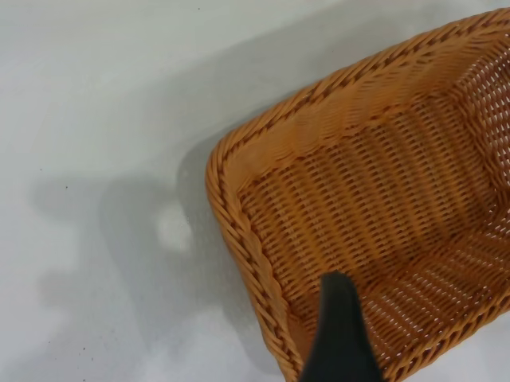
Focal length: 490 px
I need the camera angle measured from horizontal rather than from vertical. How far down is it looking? roughly 75°
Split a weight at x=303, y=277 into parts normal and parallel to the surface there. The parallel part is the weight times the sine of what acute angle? roughly 1°
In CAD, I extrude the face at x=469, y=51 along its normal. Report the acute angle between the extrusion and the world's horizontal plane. roughly 18°
